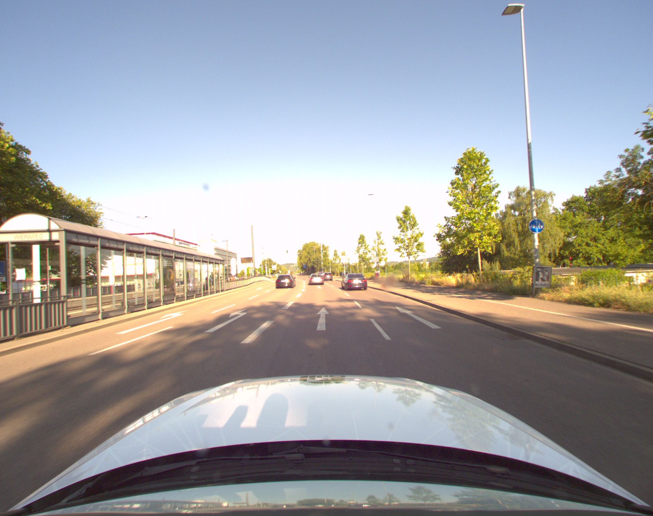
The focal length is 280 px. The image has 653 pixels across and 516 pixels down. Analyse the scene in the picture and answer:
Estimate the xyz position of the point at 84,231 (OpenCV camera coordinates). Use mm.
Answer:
(-7860, -843, 9019)

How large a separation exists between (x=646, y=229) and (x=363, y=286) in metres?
29.0

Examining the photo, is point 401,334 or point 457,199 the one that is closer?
point 401,334

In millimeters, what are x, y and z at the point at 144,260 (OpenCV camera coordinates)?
(-7928, 120, 12094)

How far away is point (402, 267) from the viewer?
1255 inches

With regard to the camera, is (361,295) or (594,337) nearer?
(594,337)

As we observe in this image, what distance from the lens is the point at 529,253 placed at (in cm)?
4751

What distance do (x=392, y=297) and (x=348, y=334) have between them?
9998mm

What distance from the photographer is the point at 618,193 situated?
29467 mm

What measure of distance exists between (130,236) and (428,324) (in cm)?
1226

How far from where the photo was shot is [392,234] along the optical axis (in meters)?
30.9

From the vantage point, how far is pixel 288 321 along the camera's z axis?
8.95m

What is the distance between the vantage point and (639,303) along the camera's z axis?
775 cm

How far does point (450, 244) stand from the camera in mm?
18819

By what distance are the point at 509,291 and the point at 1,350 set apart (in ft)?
54.5

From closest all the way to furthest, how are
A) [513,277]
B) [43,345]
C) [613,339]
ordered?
[613,339] → [43,345] → [513,277]

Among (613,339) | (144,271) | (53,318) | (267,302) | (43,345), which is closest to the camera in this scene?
(613,339)

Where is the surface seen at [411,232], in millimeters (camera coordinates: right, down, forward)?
(9173, -2735, 31284)

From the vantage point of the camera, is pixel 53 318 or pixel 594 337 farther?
pixel 53 318

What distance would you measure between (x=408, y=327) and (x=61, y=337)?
29.3 ft

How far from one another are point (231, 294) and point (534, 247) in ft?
160

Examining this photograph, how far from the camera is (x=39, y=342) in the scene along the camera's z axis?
6.37m

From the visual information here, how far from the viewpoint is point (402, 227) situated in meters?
30.7
